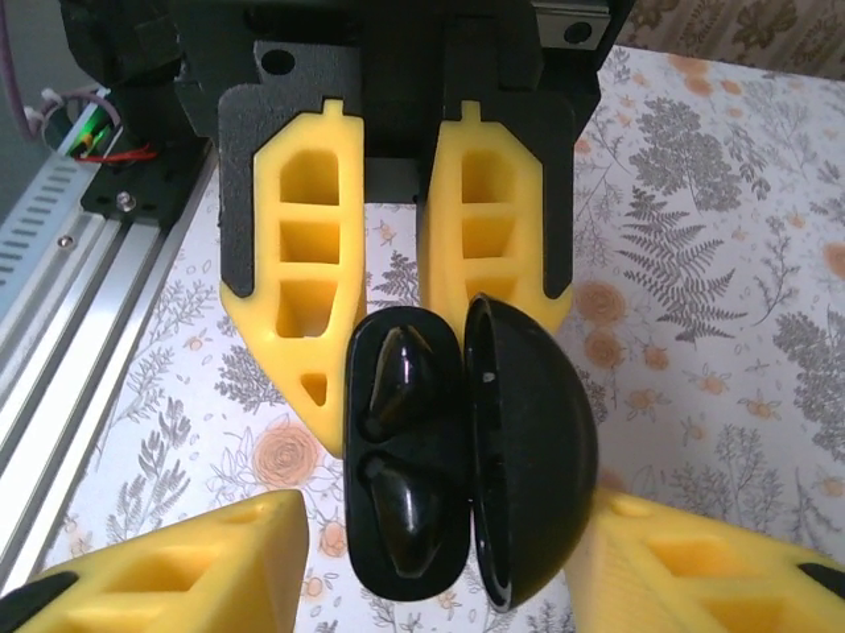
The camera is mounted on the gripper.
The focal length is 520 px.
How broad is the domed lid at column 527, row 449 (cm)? ~1.9 centimetres
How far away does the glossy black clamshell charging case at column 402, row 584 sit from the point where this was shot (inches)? ~3.2 inches
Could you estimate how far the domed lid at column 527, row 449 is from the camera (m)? ~0.071 metres
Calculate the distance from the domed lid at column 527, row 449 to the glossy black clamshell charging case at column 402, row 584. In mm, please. ~31 millimetres
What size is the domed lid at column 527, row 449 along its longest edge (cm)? ~3.8 centimetres
